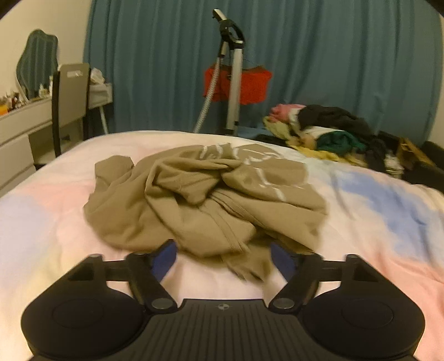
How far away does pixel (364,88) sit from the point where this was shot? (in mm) The camera is 1016mm from pixel (364,88).
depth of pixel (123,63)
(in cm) The camera is 123.4cm from pixel (123,63).
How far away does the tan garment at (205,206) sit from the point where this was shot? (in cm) Approximately 18.6cm.
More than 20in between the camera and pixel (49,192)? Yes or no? no
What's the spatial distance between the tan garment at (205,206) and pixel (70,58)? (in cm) That's roughly 192.1cm.
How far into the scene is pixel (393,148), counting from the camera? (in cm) 110.5cm from the camera.
